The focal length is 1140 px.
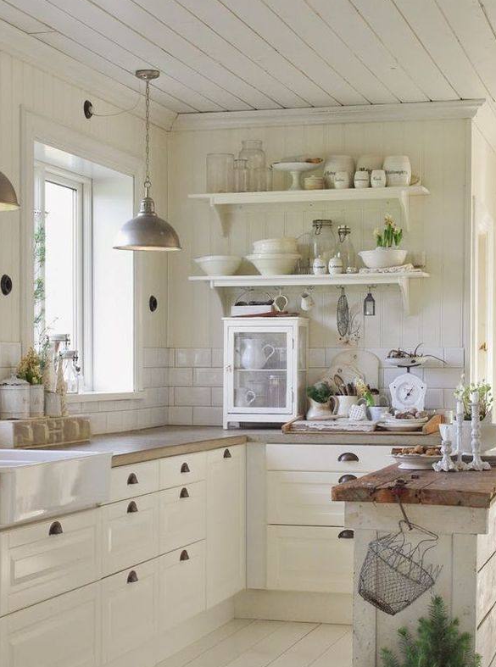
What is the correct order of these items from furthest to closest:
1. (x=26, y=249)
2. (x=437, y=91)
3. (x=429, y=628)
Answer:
(x=437, y=91) > (x=26, y=249) > (x=429, y=628)

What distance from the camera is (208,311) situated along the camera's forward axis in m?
6.29

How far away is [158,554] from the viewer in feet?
15.0

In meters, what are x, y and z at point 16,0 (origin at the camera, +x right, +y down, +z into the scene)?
(-0.86, -1.23, 4.18)

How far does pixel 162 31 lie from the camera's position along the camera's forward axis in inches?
181

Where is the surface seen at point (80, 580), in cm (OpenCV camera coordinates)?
(-57, 85, 389)

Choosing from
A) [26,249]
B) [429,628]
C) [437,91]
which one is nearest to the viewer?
[429,628]

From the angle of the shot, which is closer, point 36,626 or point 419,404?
point 36,626

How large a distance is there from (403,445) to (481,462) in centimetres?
141

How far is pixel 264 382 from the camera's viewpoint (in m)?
5.91

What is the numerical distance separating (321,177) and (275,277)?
1.99 ft

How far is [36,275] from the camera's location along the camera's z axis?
5242mm

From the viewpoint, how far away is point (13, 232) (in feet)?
15.3

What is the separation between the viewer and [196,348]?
6.31 meters

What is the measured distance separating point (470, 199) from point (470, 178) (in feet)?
0.36

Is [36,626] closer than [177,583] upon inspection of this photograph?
Yes

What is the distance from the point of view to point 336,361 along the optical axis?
238 inches

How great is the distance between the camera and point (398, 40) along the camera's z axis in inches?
187

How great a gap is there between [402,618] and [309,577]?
2.02 metres

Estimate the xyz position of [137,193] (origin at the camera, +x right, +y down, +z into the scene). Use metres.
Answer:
(-0.57, -0.73, 5.90)

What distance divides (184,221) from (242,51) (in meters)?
1.56

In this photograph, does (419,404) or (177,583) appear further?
(419,404)

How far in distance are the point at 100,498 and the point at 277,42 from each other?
6.82 ft
